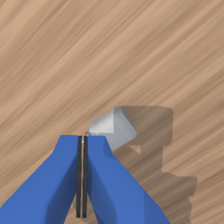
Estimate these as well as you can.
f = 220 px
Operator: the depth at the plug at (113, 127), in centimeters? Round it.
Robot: approx. 15 centimeters
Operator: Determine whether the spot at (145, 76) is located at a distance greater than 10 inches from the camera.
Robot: no
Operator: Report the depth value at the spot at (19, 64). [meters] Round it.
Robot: approx. 0.15 meters
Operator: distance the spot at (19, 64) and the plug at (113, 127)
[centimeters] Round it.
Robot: approx. 8 centimeters
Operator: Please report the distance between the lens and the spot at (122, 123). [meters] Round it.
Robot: approx. 0.15 meters
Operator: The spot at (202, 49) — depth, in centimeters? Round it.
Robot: approx. 15 centimeters
